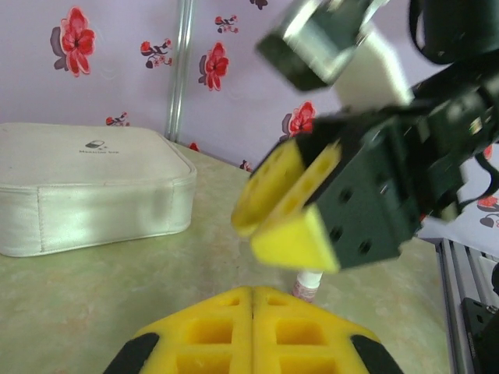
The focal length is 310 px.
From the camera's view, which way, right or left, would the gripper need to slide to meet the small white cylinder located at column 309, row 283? right
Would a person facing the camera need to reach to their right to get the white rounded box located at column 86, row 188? yes
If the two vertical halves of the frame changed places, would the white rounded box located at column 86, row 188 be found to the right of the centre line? yes
